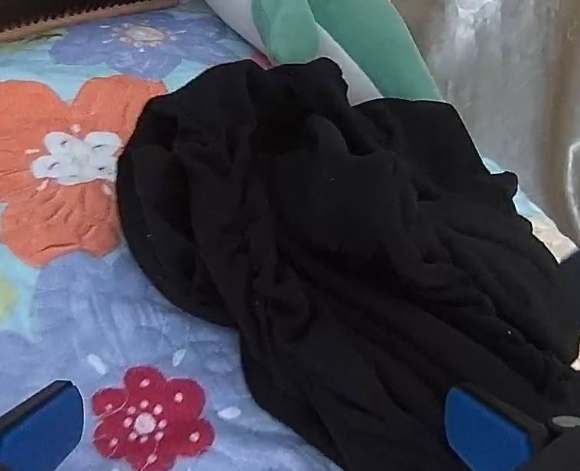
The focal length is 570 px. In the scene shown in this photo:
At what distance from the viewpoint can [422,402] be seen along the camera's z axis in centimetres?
18.6

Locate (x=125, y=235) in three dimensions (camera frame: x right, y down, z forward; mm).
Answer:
(-73, 0, 247)

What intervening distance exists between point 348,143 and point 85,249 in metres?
0.132

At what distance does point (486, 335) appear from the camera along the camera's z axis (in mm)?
200

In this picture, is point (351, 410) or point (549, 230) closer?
point (351, 410)

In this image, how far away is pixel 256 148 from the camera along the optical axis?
0.790ft

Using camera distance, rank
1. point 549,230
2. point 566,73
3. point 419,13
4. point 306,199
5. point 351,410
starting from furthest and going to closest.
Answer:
point 419,13
point 566,73
point 549,230
point 306,199
point 351,410

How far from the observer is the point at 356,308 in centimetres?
19.5

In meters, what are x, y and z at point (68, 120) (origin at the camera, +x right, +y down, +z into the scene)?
(-0.134, -0.071, 0.324)

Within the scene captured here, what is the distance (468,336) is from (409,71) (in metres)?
0.205

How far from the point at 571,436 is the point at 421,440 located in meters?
0.102

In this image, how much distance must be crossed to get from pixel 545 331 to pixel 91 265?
0.663 ft

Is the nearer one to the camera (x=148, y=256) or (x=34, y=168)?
(x=148, y=256)

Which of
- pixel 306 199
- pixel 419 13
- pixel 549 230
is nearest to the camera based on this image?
pixel 306 199

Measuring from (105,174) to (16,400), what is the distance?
14.0 centimetres

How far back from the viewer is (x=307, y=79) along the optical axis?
268 mm

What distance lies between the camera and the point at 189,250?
8.75 inches

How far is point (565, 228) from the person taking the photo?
23.45 inches

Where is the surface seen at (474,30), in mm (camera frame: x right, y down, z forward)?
(228, -252, 644)

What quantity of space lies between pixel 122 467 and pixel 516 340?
154mm

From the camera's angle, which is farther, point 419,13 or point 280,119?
point 419,13

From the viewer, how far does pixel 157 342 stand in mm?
236

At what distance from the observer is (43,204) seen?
0.274m
